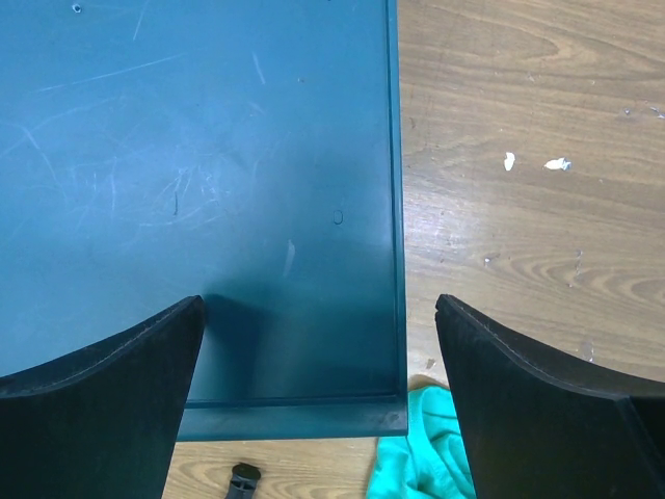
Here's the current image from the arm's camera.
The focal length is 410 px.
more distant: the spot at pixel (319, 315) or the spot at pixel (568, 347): spot at pixel (568, 347)
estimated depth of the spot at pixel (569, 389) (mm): 65
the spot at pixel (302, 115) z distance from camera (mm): 149
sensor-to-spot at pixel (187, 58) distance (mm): 148
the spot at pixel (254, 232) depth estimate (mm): 152
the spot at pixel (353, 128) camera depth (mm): 148
